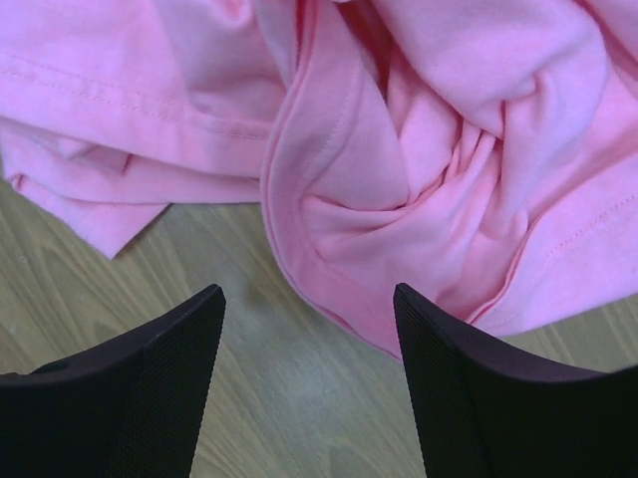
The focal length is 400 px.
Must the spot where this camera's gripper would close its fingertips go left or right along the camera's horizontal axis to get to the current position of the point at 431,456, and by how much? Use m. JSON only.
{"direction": "right", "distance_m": 0.034}

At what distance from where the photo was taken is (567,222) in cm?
17.4

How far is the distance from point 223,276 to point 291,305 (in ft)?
0.119

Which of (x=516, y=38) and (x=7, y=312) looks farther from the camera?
(x=7, y=312)

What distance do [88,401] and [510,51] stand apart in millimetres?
150

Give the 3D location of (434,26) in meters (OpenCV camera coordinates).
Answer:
(0.036, -0.068, 0.123)

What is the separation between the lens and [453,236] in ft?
0.560

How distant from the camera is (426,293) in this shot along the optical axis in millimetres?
188

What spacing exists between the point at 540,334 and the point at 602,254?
0.048 meters

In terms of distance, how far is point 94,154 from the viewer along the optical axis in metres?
0.163

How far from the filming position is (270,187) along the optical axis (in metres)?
0.143

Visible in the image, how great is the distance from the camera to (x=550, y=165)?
0.532 feet

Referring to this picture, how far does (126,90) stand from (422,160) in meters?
0.118

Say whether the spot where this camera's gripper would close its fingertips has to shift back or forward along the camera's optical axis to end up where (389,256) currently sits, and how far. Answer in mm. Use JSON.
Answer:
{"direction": "forward", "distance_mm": 33}

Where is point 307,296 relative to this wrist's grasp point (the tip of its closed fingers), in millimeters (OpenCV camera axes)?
(-1, 4, 19)

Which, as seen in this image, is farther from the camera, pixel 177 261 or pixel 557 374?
pixel 177 261

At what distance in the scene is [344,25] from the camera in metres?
0.128

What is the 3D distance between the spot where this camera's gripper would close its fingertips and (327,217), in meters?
0.037

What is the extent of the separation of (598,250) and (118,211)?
8.68 inches

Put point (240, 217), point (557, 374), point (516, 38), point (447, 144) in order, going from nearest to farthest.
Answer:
point (557, 374)
point (516, 38)
point (447, 144)
point (240, 217)

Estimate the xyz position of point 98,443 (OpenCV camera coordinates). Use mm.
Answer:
(-39, 35, 68)

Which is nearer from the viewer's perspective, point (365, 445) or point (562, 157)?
point (562, 157)

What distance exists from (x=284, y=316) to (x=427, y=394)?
102 mm

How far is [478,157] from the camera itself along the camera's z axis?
15.6cm

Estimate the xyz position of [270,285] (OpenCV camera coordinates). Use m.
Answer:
(-0.025, 0.021, 0.193)

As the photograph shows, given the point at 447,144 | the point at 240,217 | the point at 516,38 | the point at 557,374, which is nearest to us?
the point at 557,374

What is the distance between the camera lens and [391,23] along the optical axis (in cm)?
12.4
